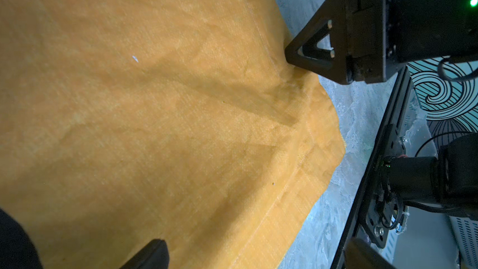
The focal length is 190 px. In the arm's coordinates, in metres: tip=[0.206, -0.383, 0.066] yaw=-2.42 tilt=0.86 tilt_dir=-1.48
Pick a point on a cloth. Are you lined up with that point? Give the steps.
Cloth: pixel (163, 132)
Spot straight below the gripper: (214, 224)
Offset right in the picture ~ -0.040 m
Offset up in the picture ~ 0.061 m
Picture right, in the arm's axes = (cos(yaw), sin(yaw)) = (cos(-2.42), sin(-2.42)) = (-0.751, -0.661)
Picture up, in the arm's axes = (-sin(yaw), cos(yaw)) = (0.661, -0.751)
Move = offset right * picture right + offset up * picture up = -0.040 * (-0.751, -0.661) + 0.061 * (0.661, -0.751) = (0.070, -0.019) m
Target = tip + move = (0.206, -0.383) + (0.070, -0.019) = (0.276, -0.402) m
Length of the move = sqrt(0.070**2 + (-0.019)**2) = 0.073 m
Lined up (within 0.02 m)? 0.073 >= 0.02, so no
